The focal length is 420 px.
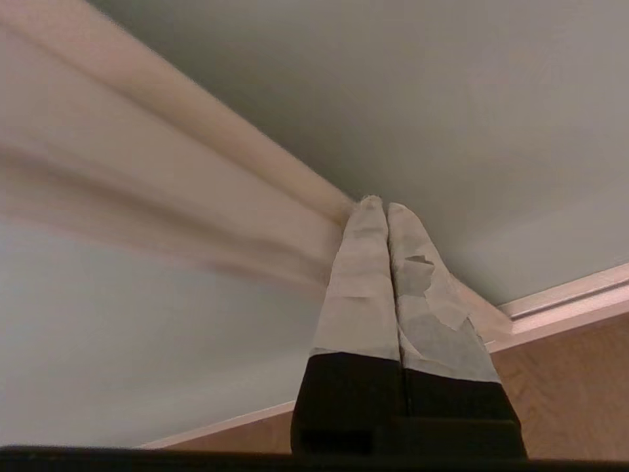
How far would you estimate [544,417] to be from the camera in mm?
612

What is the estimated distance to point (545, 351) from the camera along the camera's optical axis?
0.63m

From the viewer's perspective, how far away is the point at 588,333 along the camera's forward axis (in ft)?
2.00

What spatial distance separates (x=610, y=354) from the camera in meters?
0.59

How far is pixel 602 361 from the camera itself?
59.6cm

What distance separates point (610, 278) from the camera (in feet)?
1.81

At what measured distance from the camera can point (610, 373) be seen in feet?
1.93

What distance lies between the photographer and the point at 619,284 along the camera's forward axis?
1.825ft

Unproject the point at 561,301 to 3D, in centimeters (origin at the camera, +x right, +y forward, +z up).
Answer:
(35.2, 57.3, -9.3)

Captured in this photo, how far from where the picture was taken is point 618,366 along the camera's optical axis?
0.59 meters
